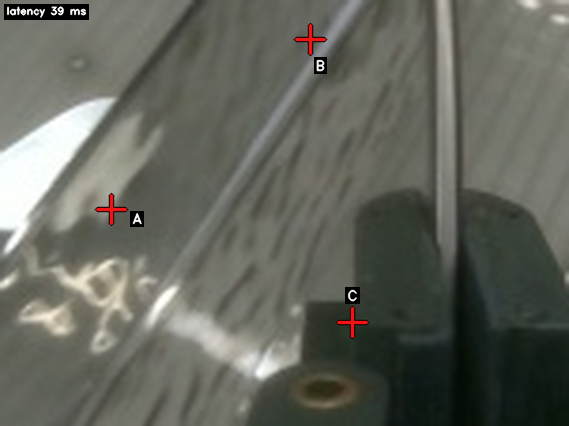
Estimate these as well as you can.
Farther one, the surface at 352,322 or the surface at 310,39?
surface at 310,39

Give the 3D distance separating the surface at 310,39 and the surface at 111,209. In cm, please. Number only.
11.1

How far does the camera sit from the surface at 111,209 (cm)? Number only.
21.5

